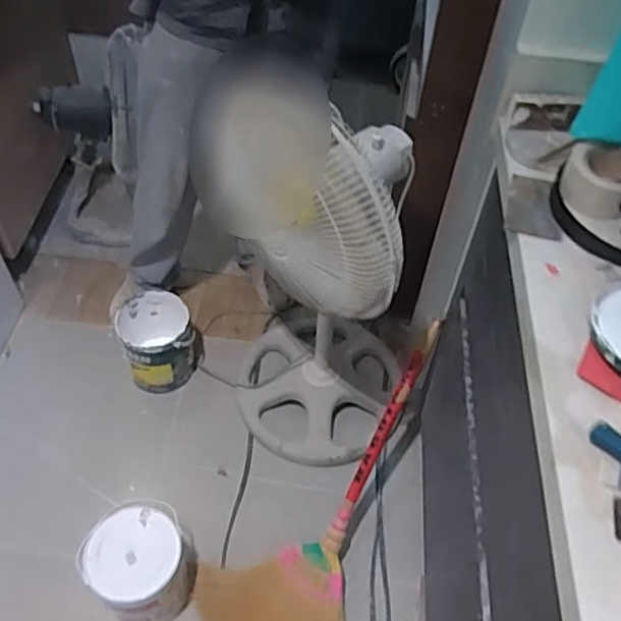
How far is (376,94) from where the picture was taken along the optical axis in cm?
265.9

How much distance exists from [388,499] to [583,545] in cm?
95.4

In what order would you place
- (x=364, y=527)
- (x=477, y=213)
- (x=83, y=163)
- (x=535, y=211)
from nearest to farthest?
(x=535, y=211) → (x=477, y=213) → (x=364, y=527) → (x=83, y=163)

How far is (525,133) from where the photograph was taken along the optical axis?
3.057ft

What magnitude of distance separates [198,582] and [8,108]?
118.6 cm

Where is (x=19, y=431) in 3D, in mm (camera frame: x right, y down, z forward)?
(-689, 286, 1547)

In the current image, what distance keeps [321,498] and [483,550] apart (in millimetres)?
564

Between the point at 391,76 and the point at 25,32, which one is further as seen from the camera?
the point at 391,76

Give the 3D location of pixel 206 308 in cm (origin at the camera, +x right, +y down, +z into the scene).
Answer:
(-29.2, -0.4, 182.6)

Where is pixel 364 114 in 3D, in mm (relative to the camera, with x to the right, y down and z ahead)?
(225, -811, 2701)

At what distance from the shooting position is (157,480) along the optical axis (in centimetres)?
149.5

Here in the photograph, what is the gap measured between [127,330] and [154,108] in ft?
1.92

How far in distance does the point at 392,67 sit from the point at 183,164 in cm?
146.4

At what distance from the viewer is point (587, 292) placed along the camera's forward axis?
2.453 feet

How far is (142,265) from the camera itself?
5.395 ft

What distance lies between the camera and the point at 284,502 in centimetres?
144.9

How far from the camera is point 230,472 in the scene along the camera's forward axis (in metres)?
1.50

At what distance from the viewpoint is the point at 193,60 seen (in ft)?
3.83

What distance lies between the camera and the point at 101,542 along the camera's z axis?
1.18 m

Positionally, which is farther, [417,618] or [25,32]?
[25,32]

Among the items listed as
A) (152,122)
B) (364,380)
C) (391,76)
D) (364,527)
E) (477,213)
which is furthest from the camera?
(391,76)

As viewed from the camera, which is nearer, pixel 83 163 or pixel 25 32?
pixel 25 32

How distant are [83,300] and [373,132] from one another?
1.06 m
